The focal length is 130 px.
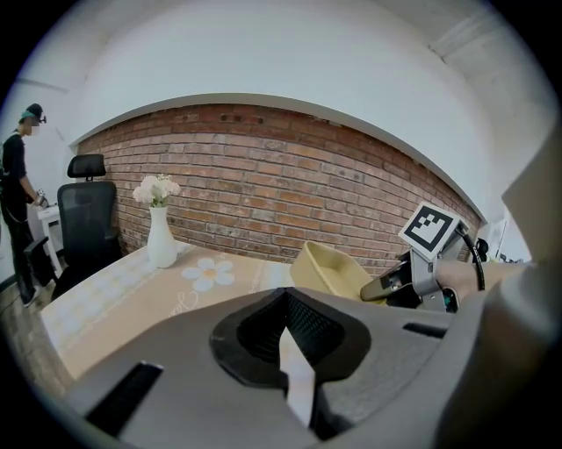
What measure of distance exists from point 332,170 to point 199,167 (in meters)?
0.682

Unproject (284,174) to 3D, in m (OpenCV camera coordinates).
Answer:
(0.011, -0.240, 0.620)

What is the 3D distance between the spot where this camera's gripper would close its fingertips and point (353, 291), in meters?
0.184

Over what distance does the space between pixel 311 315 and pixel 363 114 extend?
72.5 cm

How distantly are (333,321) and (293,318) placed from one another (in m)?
0.041

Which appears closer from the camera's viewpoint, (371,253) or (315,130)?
(315,130)

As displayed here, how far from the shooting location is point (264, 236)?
27.21 inches

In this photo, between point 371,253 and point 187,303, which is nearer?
point 187,303

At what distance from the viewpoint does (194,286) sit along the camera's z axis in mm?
324

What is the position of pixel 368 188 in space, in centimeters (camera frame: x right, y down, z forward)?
(47.2, -19.0, 64.6)

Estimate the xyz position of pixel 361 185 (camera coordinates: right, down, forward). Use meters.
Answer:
(0.424, -0.205, 0.641)

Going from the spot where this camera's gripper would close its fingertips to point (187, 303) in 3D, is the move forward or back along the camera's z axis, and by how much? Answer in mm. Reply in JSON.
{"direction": "forward", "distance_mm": 151}

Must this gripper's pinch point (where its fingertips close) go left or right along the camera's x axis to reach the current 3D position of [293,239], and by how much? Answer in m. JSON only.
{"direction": "right", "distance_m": 0.051}

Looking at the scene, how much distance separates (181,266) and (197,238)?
33.5 cm

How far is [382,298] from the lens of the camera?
16.5cm

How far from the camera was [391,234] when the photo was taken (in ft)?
2.343

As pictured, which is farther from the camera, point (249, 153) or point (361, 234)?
point (361, 234)

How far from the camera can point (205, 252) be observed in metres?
0.508

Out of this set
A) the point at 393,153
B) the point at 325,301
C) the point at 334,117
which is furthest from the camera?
the point at 393,153

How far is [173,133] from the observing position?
53.8 centimetres

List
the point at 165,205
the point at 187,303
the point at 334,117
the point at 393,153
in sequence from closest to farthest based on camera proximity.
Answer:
the point at 187,303
the point at 165,205
the point at 334,117
the point at 393,153

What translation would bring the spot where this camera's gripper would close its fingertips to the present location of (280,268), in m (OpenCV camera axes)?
(-0.016, 0.128, 0.401)

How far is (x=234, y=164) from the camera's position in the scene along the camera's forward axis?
601mm

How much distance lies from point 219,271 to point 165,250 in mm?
193

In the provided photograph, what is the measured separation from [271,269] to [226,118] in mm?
752

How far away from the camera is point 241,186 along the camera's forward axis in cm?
62.7

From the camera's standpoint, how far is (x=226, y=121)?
54.4 cm
